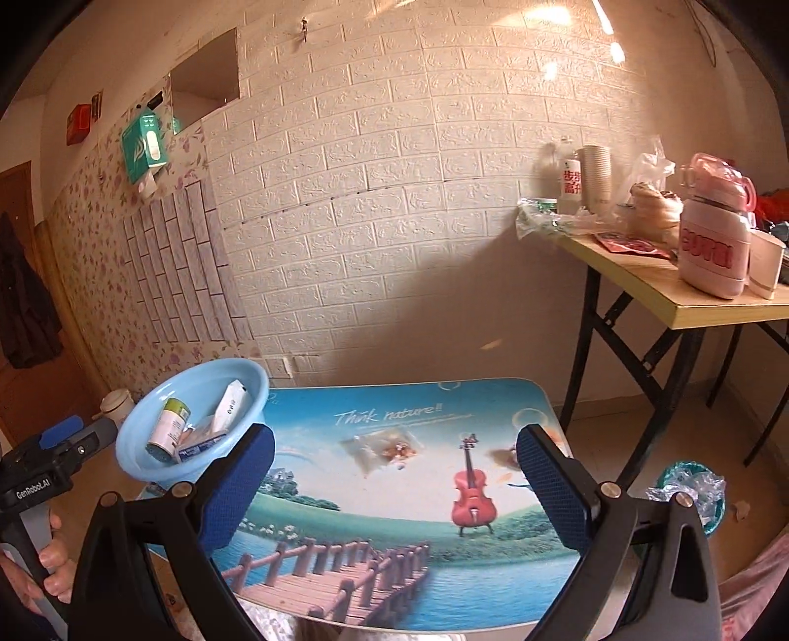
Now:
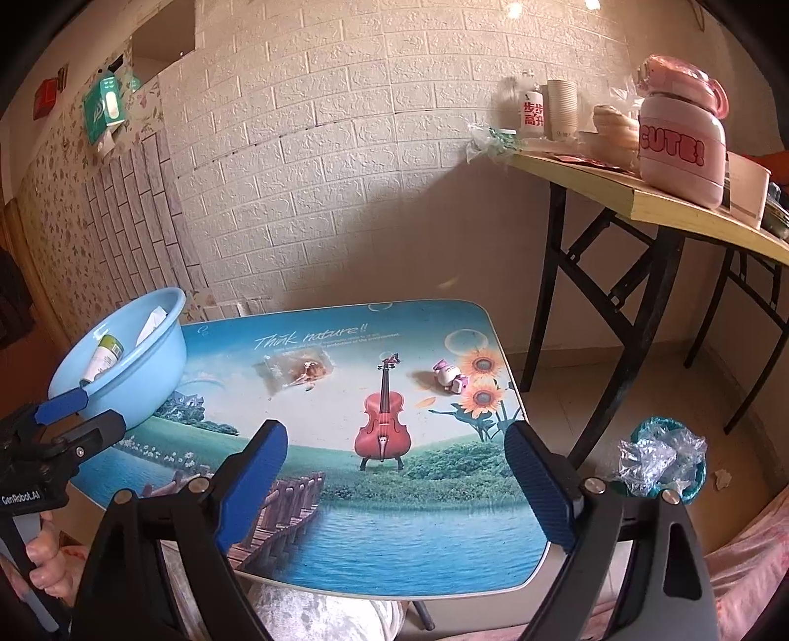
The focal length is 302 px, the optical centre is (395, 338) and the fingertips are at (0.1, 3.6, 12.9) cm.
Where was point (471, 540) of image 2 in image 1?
[547, 581]
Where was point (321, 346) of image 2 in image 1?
[404, 426]
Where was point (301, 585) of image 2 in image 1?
[417, 629]
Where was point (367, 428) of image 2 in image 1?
[459, 502]
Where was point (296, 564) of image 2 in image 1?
[414, 614]
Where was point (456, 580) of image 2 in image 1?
[538, 610]
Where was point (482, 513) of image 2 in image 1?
[554, 561]
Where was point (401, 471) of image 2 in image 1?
[492, 535]
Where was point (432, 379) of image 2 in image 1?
[507, 457]
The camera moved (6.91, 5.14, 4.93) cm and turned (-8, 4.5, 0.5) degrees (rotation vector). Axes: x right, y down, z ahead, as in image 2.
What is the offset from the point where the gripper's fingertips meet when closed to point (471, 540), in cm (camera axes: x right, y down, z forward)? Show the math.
Same point in image 1: (547, 581)
Lens distortion: too large to triangulate
Depth by eye ≈ 15.9 cm
Right of the camera ≈ 4.9 cm
Down from the camera ≈ 13.0 cm
From the fingertips = (right, down, depth) - fingertips = (4.9, 13.0, 15.9) - (0.1, 3.6, 12.9) = (4.8, 9.4, 3.0) cm
Between the fingers? no
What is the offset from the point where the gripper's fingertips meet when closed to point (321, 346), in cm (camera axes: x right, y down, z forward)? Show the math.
Same point in image 1: (404, 426)
Lens distortion: small
Without the rotation = (404, 426) rotated by (8, -4.5, -0.5) degrees = (381, 382)
Disparity in x = 381 - 321 = 60 px
Pixels from centre = 381 - 395 = -14 px
Depth = (focal length * move right - pixels from centre * move ahead) / disparity = (302 * 6.91 - (-14) * 4.93) / 60 = (2086.82 - (-69.02)) / 60 = 2155.84 / 60 = 35.9 cm
Right of the camera ≈ -9.0 cm
Down from the camera ≈ 1.0 cm
From the fingertips = (right, down, depth) - fingertips = (-9.0, 1.0, 35.9) - (0.1, 3.6, 12.9) = (-9.1, -2.6, 23.0) cm
Between the fingers? no
